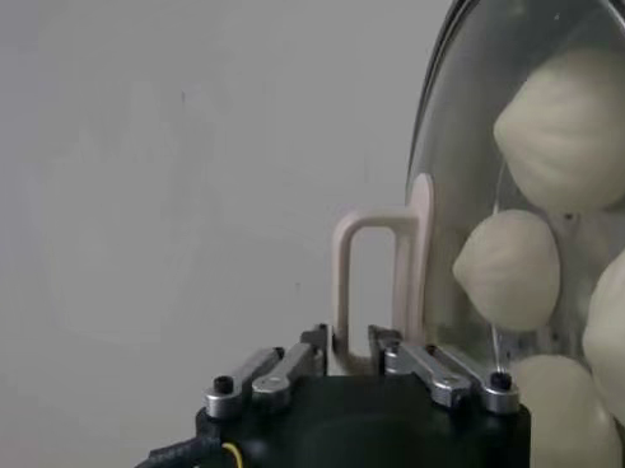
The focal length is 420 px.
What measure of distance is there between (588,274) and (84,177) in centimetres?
50.7

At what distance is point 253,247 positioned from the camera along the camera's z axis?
50.4 cm

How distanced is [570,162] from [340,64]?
0.357m

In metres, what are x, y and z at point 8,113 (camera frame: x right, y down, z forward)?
(-0.351, -0.139, 0.492)

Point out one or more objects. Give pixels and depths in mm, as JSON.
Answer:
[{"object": "cover", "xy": [551, 191], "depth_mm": 195}]

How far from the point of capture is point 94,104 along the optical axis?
1.612 ft

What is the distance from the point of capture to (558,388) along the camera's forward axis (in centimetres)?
19.8

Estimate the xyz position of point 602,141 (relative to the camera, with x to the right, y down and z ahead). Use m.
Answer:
(0.125, -0.040, 0.175)

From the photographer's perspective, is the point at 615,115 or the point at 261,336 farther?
the point at 261,336

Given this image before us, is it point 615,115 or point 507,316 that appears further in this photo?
point 507,316

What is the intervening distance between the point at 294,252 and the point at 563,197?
0.345 metres

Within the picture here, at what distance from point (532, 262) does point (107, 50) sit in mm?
497

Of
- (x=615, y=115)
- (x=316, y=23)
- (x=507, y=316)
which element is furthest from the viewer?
(x=316, y=23)

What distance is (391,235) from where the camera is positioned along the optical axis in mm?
504

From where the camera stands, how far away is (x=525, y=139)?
0.199 m

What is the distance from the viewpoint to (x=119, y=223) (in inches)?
19.68

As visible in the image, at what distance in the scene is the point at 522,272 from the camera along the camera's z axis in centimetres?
23.4

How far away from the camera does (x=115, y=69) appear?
489mm
